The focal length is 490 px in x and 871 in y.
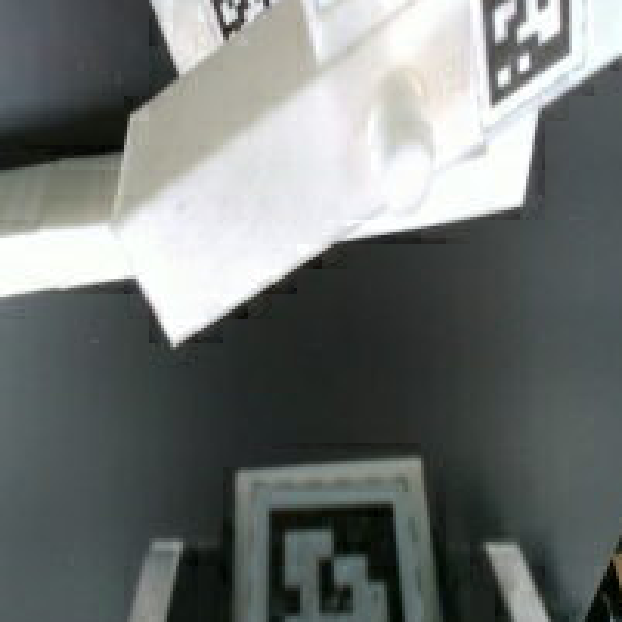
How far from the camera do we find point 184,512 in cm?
37.7

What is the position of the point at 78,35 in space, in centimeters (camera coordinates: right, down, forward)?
(-10.4, -6.9, 21.8)

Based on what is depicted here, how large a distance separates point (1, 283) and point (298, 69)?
18.2 cm

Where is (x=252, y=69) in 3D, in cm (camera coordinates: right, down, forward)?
(-1.6, -3.6, 13.0)

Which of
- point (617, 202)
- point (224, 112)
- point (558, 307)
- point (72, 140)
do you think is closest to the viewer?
point (224, 112)

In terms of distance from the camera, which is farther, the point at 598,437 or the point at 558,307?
the point at 598,437

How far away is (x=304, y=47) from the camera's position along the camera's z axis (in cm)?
12.3

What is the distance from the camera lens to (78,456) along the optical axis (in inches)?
13.41

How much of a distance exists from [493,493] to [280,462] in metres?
0.172

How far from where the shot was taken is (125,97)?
0.232 meters

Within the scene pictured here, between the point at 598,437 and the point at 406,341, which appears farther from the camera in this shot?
the point at 598,437

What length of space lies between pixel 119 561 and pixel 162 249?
317mm

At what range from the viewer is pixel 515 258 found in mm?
290

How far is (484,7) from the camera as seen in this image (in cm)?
11.4

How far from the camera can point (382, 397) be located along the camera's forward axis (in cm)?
33.5

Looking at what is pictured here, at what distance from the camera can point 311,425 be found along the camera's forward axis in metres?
0.342

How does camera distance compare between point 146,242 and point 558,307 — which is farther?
point 558,307

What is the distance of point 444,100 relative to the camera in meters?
0.123

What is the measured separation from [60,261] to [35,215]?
1.6cm

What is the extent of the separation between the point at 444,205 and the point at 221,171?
136mm

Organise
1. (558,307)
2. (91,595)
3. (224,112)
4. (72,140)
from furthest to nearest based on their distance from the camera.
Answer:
(91,595) → (558,307) → (72,140) → (224,112)

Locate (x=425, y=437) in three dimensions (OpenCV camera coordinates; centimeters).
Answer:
(8.3, 5.2, 35.7)
